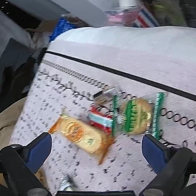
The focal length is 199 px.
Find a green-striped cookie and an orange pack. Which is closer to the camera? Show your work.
Green-striped cookie: pixel (136, 117), depth ≈ 24.9 cm
Orange pack: pixel (82, 133), depth ≈ 28.1 cm
Depths: 24.9 < 28.1
Closer: green-striped cookie
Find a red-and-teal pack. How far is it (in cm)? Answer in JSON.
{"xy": [101, 119], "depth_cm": 29.7}
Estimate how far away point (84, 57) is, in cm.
40.0
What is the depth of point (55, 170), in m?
0.361
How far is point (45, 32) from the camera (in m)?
1.777
